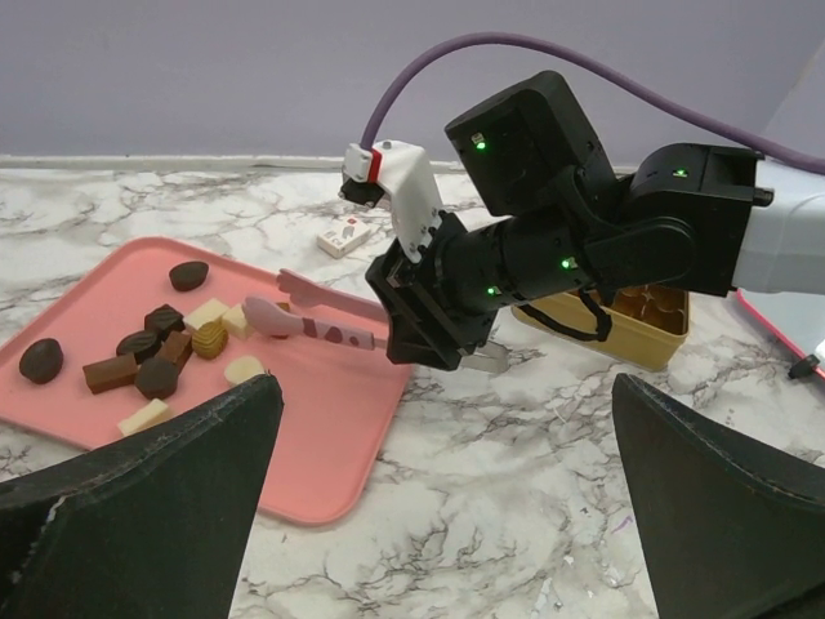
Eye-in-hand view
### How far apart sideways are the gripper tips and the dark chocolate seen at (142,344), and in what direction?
10.4 inches left.

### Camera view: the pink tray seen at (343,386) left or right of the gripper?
Left.

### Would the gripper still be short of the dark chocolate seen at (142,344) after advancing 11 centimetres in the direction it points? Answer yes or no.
Yes.

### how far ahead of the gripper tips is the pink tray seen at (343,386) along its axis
7.5 inches.

